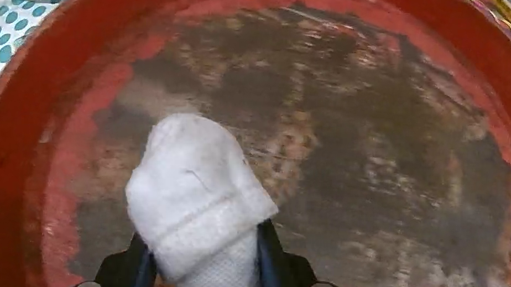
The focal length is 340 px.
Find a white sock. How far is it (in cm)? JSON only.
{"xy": [197, 196], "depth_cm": 9.6}
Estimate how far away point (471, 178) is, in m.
0.143
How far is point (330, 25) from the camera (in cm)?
19.7
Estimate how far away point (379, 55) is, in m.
0.185
